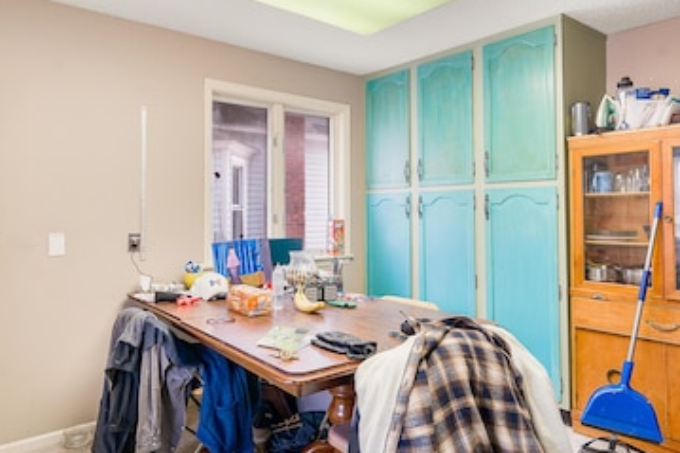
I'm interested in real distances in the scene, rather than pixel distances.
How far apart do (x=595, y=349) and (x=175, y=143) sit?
283 centimetres

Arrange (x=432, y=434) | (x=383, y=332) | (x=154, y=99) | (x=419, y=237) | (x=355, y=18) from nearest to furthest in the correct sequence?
(x=432, y=434) → (x=383, y=332) → (x=355, y=18) → (x=154, y=99) → (x=419, y=237)

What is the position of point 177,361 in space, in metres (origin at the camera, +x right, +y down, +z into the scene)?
(-0.73, 0.59, 2.16)

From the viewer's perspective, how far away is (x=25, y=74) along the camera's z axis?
97.9 inches

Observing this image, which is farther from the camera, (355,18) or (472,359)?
(355,18)

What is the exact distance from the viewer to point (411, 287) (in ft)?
12.9

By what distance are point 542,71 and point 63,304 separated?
317 centimetres

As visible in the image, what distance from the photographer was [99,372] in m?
2.81

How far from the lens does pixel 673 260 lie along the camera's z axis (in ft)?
8.91

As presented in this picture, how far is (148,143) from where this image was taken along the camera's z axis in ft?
9.65

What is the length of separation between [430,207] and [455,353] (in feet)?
7.96

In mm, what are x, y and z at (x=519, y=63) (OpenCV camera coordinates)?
(1150, -1063, 3142)

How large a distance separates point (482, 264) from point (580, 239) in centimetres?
68

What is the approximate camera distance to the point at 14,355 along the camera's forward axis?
2519 mm

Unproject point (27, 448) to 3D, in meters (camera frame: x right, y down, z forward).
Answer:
(-1.68, 1.18, 2.57)

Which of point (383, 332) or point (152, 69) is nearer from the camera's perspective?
point (383, 332)

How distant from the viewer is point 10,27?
243 cm

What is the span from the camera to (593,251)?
3.05 meters

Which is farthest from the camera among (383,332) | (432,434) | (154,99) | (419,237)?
(419,237)

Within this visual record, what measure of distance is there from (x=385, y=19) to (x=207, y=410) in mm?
2122

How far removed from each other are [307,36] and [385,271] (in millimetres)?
1991

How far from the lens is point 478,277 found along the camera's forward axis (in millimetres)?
3487
